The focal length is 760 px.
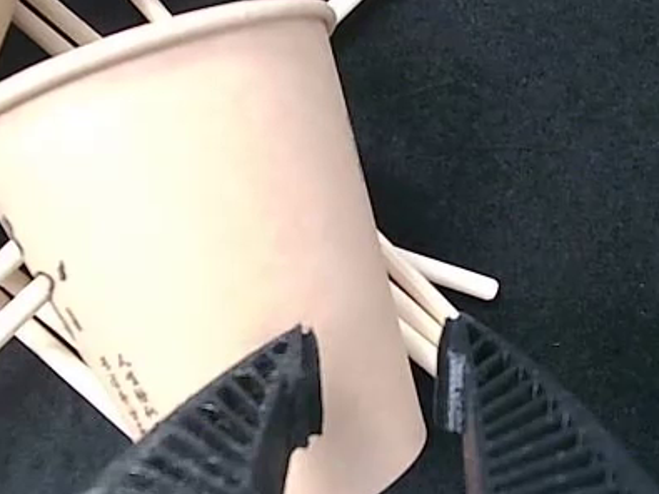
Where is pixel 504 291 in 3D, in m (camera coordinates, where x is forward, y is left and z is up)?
(0.190, -0.045, -0.011)

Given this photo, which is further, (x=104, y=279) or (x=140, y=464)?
(x=104, y=279)

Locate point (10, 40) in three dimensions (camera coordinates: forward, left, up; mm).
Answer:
(210, 85, 55)

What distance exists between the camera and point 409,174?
19.6cm

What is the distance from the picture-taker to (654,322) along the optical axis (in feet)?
0.611

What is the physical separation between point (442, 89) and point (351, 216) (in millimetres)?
72

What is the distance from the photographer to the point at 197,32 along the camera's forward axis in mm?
120

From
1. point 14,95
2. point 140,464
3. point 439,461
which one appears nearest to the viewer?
point 140,464

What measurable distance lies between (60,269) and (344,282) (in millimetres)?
49

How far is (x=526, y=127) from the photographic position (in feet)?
0.642

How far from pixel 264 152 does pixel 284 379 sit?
0.041 metres

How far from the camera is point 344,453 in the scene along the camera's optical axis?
0.140m

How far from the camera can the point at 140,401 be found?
0.138 metres

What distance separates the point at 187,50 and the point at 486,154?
0.097 m

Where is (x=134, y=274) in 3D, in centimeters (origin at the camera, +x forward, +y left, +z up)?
(12.9, 3.3, -0.5)

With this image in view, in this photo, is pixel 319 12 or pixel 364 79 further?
pixel 364 79

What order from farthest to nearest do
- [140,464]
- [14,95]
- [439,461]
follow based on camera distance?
[439,461], [14,95], [140,464]

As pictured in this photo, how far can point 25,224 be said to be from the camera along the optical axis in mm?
134

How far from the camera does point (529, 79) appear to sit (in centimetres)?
19.7

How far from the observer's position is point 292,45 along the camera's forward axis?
0.432 ft

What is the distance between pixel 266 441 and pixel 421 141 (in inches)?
4.58

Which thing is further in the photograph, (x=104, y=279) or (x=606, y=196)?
(x=606, y=196)
